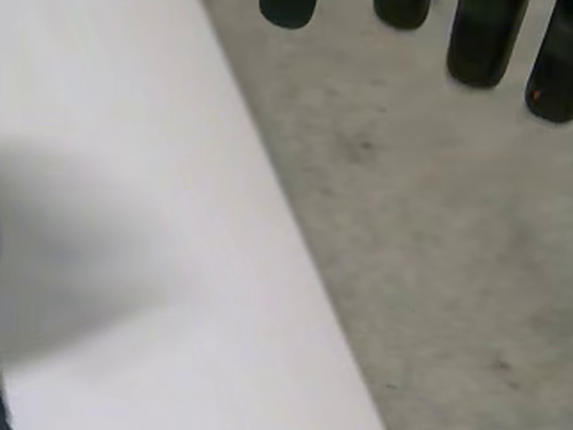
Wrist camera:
Q1. So how far away from us is point (x=481, y=228) in this picture?
A1. The camera is 54.0 cm from point (x=481, y=228).

Q2. Tell me how far into the scene point (x=368, y=302) sits, measured from the camera.
A2. Approximately 56.9 cm.

Q3. So how far is point (x=481, y=228) from point (x=492, y=384)?
A3. Around 12.3 cm, point to point.

Q4. distance from camera to point (x=378, y=240)?
A4. Its depth is about 56.3 cm.

Q5. Based on this photo, what's the distance between point (x=187, y=15) and point (x=368, y=302)?
A5. Somewhere around 26.6 cm.

Q6. What's the camera depth reading for point (x=215, y=59)?
A6. Close to 56.5 cm.

Q7. What's the depth of point (x=217, y=31) in this frame?
A7. Approximately 58.8 cm.

Q8. Distance from point (x=378, y=240) to point (x=215, y=59)?
A8. It comes to 19.4 cm.

